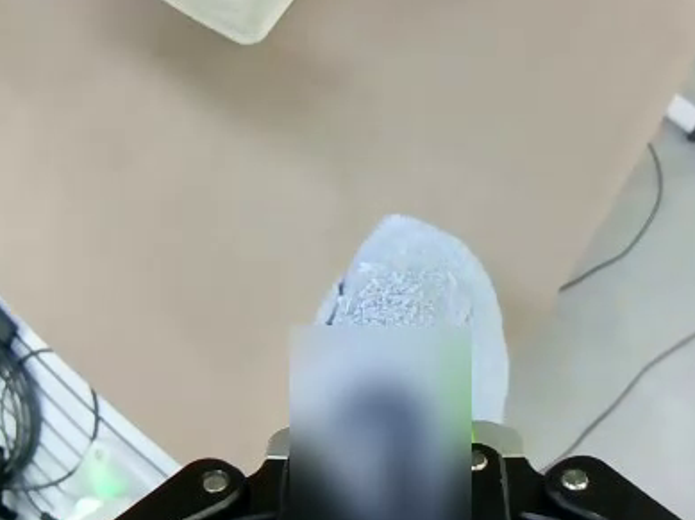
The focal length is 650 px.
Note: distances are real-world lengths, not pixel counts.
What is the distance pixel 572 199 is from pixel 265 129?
0.256 metres

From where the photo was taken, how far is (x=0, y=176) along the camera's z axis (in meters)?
0.587

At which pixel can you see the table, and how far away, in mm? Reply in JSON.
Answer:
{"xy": [349, 75], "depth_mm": 521}

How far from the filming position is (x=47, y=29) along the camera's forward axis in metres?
0.587

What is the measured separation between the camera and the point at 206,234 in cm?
53.8

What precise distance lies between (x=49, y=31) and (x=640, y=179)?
3.903 ft

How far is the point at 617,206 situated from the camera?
1.318 m

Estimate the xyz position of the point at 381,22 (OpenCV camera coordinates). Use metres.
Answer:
(0.027, -0.198, 0.517)

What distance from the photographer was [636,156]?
47.1 cm

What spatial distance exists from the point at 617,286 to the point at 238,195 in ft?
3.371

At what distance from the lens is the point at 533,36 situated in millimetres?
492

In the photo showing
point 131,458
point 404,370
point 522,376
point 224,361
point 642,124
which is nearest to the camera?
point 404,370

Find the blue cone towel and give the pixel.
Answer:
[413,293]

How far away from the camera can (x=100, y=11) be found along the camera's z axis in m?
0.574

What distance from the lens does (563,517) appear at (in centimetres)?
9.6

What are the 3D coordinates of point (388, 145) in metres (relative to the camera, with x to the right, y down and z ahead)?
(0.032, -0.091, 0.511)

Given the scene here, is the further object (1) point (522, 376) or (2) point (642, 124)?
(1) point (522, 376)

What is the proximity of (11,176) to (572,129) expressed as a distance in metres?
0.522

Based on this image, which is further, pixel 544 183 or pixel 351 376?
pixel 544 183
